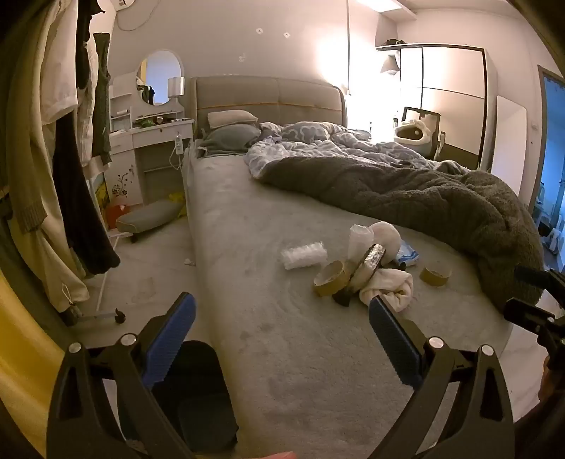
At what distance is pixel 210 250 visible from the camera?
39.2 cm

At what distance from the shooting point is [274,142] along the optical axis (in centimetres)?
135.5

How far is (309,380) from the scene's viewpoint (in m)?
0.172

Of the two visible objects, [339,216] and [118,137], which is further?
[118,137]

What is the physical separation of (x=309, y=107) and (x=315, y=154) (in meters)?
1.065

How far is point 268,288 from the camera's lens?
0.285 metres

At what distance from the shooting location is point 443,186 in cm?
38.6

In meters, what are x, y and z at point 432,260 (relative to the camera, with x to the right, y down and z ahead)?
(0.276, 0.049, 0.323)

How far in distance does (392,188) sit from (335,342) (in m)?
0.465

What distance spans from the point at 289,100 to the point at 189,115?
88.1 cm

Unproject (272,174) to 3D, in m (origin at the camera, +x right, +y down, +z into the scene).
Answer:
(-0.023, -0.165, 0.591)

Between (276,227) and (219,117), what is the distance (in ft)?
4.302

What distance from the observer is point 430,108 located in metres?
1.535

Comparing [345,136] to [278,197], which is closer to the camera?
[278,197]

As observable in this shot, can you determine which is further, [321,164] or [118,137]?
[118,137]

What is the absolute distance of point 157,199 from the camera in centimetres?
161.5

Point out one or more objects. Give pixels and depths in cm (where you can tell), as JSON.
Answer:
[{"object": "black bin", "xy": [198, 395]}, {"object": "white dressing table", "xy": [151, 135], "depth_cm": 125.5}, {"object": "clothes rack", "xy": [71, 158]}, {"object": "grey bed", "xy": [275, 335], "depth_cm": 22.0}, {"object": "dark box", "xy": [364, 263], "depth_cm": 24.0}, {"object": "clear plastic tray", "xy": [303, 255]}]

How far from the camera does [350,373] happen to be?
0.173 meters
